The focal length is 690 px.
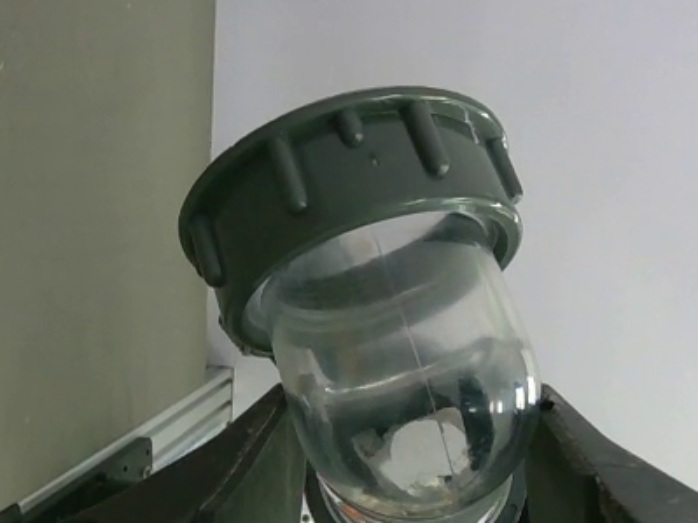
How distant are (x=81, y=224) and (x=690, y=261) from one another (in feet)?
2.004

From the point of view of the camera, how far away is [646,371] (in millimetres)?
746

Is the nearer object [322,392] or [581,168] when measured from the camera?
[322,392]

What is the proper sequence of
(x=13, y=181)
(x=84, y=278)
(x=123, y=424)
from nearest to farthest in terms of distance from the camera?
(x=13, y=181) → (x=84, y=278) → (x=123, y=424)

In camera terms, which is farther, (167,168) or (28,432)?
(167,168)

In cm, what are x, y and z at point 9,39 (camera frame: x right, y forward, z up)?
(-22.4, 48.3, 14.6)

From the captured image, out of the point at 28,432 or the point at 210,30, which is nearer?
the point at 28,432

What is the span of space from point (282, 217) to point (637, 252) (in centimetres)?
70.2

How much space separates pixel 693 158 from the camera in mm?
716

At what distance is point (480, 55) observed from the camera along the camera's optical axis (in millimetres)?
759

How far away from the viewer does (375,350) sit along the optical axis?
0.119 m

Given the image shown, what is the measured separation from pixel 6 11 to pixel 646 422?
0.719 metres

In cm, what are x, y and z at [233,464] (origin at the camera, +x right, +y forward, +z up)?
(-1.6, 9.8, -2.9)

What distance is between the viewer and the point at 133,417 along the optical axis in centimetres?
67.6

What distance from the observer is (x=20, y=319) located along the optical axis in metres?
0.512

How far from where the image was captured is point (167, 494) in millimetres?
88

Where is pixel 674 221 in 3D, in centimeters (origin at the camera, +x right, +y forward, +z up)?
(35.8, 72.6, 4.5)

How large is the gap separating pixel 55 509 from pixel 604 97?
0.660 m

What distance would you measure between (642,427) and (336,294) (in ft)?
2.425

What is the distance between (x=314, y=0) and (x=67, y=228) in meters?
0.402

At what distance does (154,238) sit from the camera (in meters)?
0.687

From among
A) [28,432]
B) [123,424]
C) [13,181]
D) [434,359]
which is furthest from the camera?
[123,424]

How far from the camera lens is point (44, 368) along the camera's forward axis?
54.2 cm
